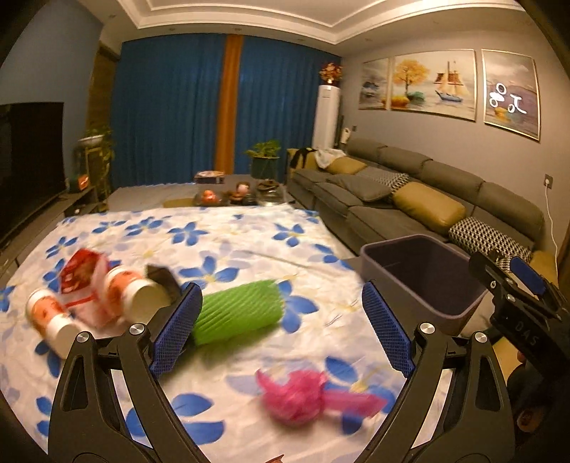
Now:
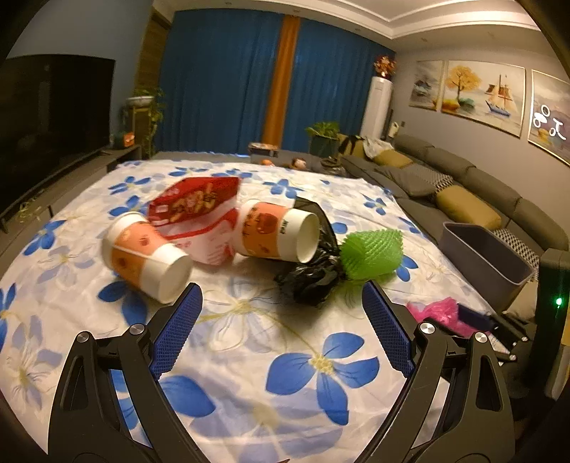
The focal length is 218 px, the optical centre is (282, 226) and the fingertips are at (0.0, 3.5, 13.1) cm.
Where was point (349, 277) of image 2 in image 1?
[195, 343]
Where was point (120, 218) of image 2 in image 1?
[33, 294]
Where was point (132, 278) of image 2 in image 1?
[45, 340]
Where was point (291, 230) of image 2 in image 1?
[127, 303]
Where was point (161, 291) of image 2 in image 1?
[59, 350]
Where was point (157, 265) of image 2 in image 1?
[51, 332]
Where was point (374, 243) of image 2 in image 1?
[213, 308]
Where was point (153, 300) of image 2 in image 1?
[59, 356]
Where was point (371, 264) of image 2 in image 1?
[212, 330]
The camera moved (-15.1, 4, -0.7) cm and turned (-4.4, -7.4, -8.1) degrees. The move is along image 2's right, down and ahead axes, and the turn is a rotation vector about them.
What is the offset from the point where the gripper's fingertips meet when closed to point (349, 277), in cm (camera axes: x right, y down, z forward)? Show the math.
Match in image 1: (195, 343)
Lens distortion: too large to triangulate
Depth ≈ 22.2 cm
Right of the camera ≈ 7.2 cm
Down from the camera ≈ 5.5 cm
Offset = (right, down, depth) - fingertips = (7.2, 5.5, 22.2) - (0.0, 3.5, 13.1) = (7.2, 2.0, 9.1) cm
If I closed now, would that point be between the fingertips? no
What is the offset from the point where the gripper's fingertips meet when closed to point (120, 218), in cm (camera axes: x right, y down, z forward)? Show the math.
Match in image 1: (33, 294)
Lens distortion: too large to triangulate
Depth ≈ 16.7 cm
Right of the camera ≈ -15.6 cm
Down from the camera ≈ -0.8 cm
Offset = (right, down, depth) - fingertips = (-15.6, -0.8, 16.7) - (0.0, 3.5, 13.1) = (-15.6, -4.3, 3.6) cm
If I closed now, would that point be between the fingertips? no
